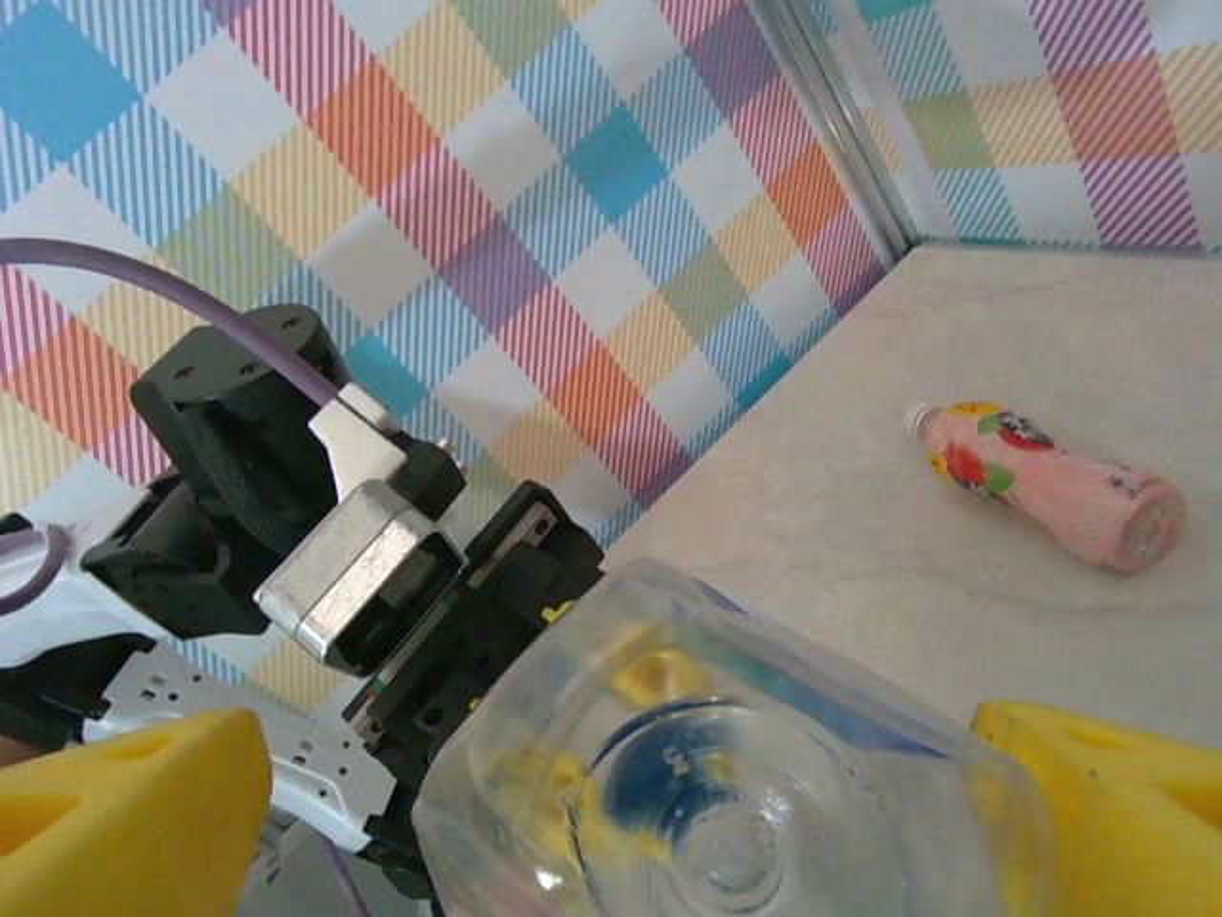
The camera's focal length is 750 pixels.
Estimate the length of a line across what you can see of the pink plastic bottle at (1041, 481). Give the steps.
Physical size ≈ 19.9 cm
Endpoints: (909, 424), (1177, 540)
Size in the image = √((1177 - 909)² + (540 - 424)²) = 292 px
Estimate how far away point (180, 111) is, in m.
0.633
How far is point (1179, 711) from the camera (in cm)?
40.2
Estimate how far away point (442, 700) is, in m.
0.219
